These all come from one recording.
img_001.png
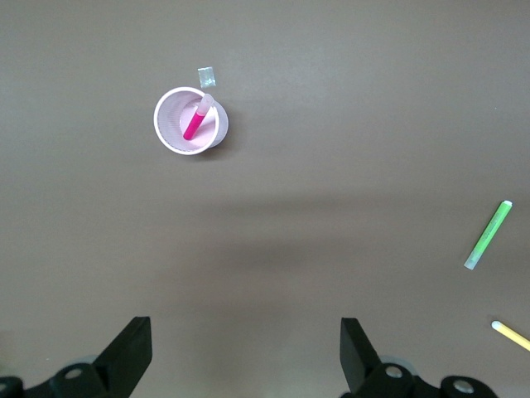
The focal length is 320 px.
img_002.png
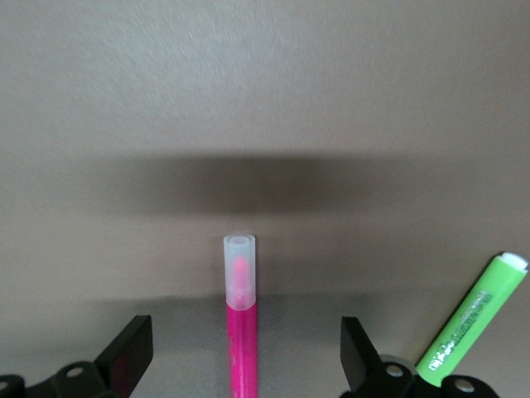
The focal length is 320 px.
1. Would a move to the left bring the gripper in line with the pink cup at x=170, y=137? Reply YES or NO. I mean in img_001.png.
YES
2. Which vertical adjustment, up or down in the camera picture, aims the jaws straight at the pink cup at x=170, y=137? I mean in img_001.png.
It's up.
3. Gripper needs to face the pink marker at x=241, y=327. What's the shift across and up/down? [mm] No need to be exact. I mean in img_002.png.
Translate 3 mm to the left and 3 mm down.
